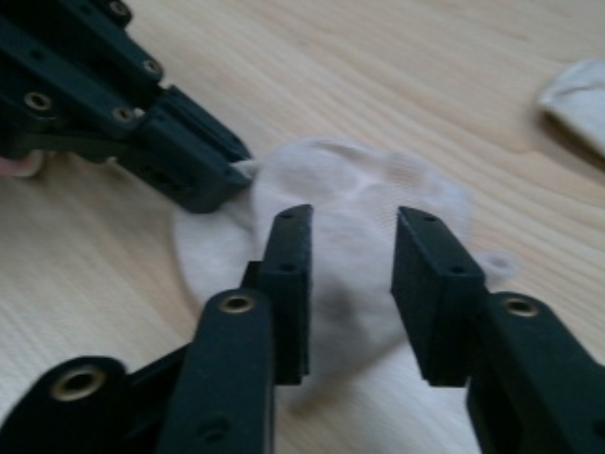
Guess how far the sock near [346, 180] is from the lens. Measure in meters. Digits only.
0.151
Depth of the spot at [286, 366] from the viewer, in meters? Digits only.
0.076
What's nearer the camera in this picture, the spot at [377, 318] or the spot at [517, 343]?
spot at [517, 343]
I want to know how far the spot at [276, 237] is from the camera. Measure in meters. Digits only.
0.085
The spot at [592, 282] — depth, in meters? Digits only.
0.154
